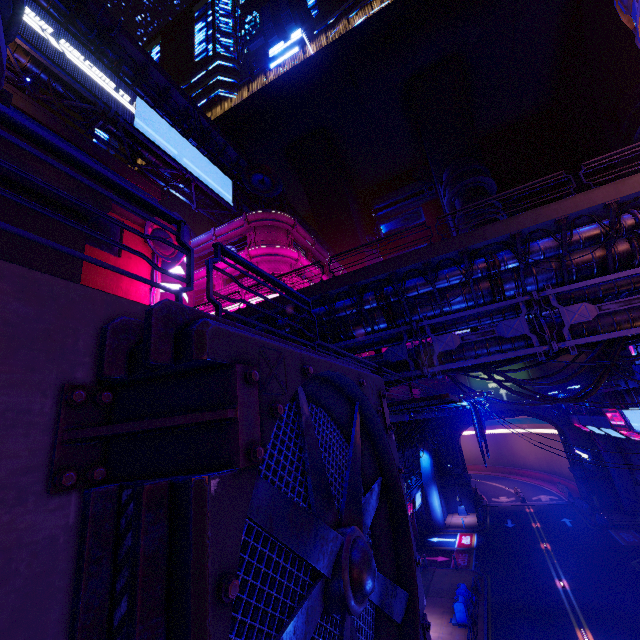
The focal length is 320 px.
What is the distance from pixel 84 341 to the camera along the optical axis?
2244mm

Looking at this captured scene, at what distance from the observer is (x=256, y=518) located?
2098 millimetres

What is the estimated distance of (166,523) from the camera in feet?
5.45

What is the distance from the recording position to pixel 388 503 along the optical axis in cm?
482

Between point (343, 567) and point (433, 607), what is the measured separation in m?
26.8

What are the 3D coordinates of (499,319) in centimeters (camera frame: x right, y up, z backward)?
(798, 2, -1422)

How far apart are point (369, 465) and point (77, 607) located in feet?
12.6

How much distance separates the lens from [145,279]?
3029 mm

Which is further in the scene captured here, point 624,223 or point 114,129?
point 114,129

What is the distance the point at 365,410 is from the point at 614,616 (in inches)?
1073

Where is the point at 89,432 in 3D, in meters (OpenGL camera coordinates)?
(-1.41, -0.69, -1.96)

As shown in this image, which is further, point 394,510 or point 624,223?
point 624,223

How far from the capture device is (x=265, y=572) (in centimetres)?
251

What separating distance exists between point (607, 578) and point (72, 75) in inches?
2128

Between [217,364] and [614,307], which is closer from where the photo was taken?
[217,364]

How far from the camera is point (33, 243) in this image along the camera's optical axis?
663 cm

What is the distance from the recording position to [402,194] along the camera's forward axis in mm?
68375

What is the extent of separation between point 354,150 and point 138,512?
253 ft

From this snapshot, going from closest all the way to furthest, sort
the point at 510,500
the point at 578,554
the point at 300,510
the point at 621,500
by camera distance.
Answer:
the point at 300,510 < the point at 578,554 < the point at 621,500 < the point at 510,500

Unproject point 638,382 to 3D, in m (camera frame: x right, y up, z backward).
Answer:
(11.75, -2.31, -11.80)

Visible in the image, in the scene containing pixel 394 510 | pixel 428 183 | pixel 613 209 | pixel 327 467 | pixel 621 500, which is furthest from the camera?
pixel 428 183

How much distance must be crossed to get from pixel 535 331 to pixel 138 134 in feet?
113

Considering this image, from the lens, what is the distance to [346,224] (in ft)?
220
